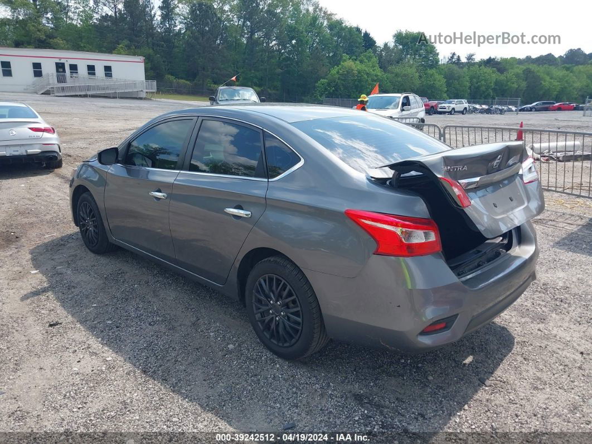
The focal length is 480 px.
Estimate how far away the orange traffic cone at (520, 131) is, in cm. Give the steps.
Opposite edges: (521, 121), (521, 140)
True span: about 37.6 cm
Span in the image = 140 - 121 = 19 px
Depth = focal length * true span / span in the image = 480 * 37.6 / 19 = 949.9 cm
